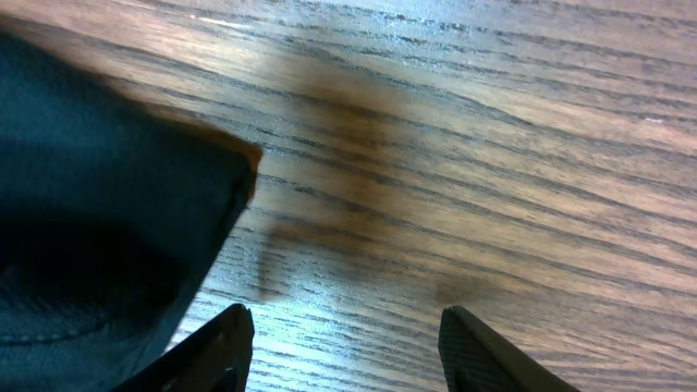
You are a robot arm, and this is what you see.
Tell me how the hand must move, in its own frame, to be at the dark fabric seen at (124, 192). 5.9 cm to the left, 3.3 cm up, 1.3 cm forward.
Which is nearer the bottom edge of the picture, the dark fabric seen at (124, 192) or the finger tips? The finger tips.
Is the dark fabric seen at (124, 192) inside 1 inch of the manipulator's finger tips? No.
